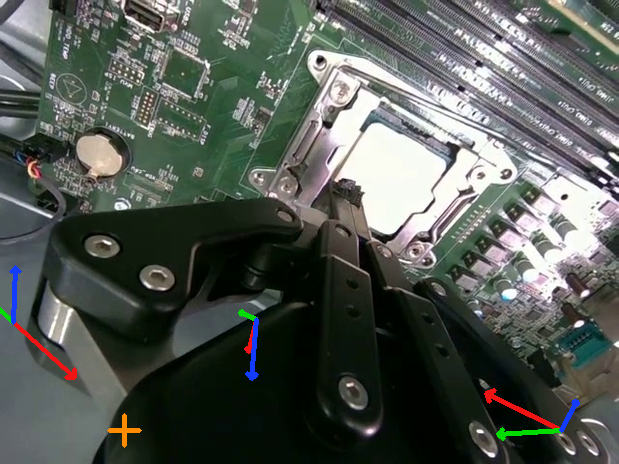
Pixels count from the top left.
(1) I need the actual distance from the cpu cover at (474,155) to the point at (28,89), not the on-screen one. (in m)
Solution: 0.199m
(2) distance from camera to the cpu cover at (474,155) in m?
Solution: 0.158m
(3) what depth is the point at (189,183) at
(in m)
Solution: 0.178m
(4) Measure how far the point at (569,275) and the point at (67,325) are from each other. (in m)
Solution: 0.218m
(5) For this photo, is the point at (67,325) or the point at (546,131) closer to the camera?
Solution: The point at (67,325)
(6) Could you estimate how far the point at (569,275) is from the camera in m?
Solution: 0.195m
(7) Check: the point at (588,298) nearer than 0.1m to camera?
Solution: No
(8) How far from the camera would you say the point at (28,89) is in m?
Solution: 0.171m
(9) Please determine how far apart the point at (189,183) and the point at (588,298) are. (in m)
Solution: 0.216m
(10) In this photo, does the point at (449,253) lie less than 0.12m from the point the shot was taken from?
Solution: No
